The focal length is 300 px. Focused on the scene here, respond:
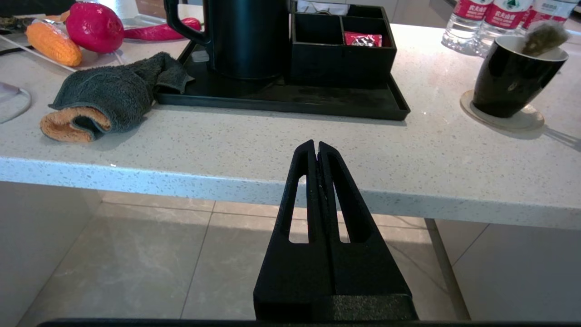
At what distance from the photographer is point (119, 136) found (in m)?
0.343

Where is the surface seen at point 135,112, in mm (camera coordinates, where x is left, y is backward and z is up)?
(172, -335, 61)

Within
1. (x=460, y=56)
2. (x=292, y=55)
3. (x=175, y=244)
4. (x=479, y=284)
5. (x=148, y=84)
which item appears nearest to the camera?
(x=148, y=84)

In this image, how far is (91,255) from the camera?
1191 mm

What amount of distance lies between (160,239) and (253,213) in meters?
0.402

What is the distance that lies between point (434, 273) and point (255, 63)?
115.1 centimetres

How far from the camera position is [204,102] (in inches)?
15.83

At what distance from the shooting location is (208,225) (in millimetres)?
1306

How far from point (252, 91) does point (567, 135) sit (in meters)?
0.466

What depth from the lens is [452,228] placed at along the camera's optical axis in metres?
1.194

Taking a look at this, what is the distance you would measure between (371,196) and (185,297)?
1015mm

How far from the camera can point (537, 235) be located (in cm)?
80.6

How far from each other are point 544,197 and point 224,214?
118.7 cm

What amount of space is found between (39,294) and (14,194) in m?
0.410

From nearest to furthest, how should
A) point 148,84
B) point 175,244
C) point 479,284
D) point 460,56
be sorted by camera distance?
point 148,84 < point 460,56 < point 479,284 < point 175,244

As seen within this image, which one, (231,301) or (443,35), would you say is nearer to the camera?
(443,35)

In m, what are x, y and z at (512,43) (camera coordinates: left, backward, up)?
(-0.339, -0.442, 0.184)

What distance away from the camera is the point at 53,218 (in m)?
1.095

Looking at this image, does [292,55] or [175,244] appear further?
[175,244]

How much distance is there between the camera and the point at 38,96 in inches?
15.36

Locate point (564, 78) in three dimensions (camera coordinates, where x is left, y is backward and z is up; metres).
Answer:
(-0.525, -0.556, 0.166)

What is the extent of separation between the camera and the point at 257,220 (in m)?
1.335

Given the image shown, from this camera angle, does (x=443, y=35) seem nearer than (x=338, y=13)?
No
